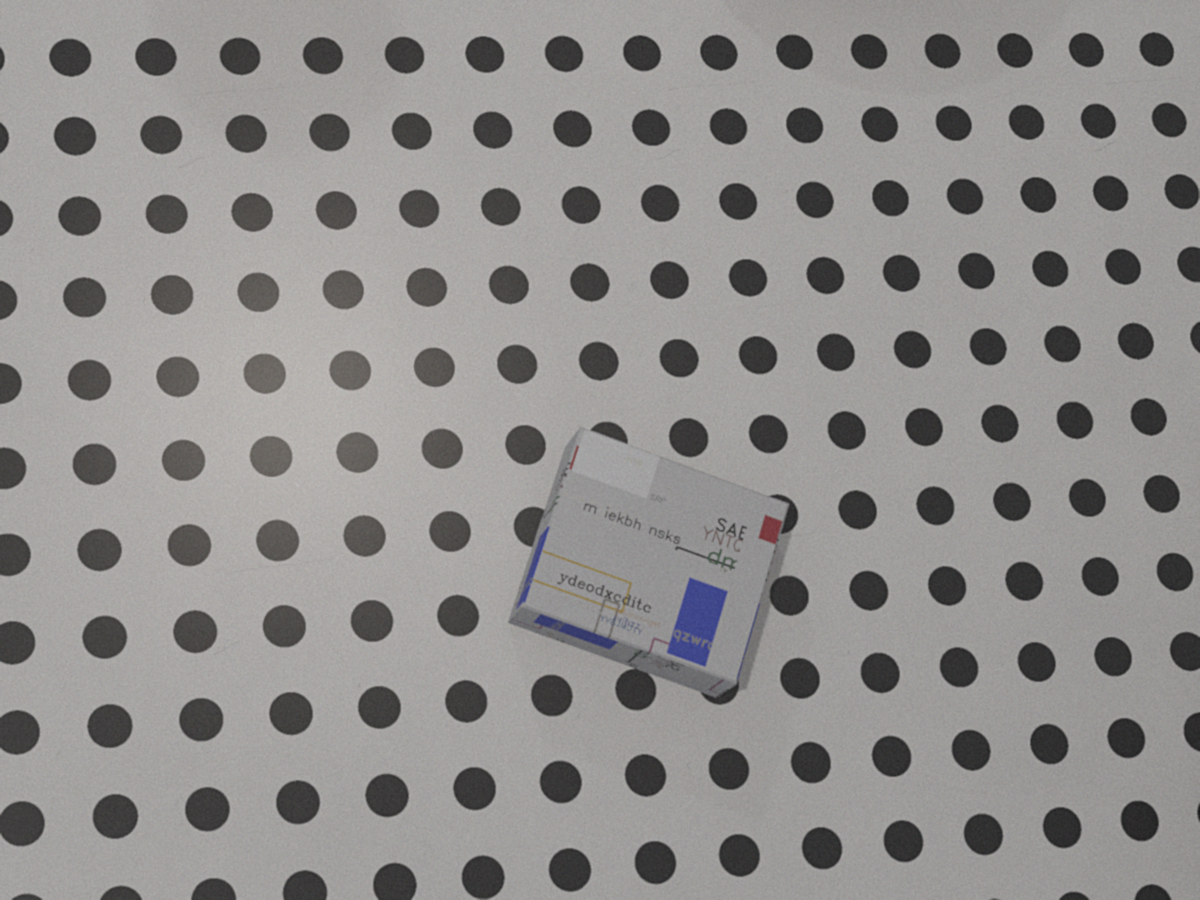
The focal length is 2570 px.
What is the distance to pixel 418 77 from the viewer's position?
3.269ft

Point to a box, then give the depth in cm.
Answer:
(649, 563), 93.2 cm

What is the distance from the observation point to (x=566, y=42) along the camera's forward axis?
1014 millimetres

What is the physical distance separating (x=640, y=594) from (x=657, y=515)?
0.100 ft

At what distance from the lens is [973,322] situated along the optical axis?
3.346ft

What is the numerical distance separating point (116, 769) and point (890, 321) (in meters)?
0.346

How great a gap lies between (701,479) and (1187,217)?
255 mm

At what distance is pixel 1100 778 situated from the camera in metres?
0.978

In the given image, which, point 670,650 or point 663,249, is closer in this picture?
point 670,650

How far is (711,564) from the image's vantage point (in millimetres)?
937

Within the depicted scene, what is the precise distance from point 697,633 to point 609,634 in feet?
0.107

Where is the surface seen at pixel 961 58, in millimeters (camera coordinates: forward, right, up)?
(1052, 148, 160)

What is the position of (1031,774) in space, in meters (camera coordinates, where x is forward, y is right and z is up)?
(0.973, 0.163, -0.123)

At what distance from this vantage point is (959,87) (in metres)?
1.048

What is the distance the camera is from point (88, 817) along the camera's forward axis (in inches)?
35.09

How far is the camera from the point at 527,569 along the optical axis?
0.942 meters
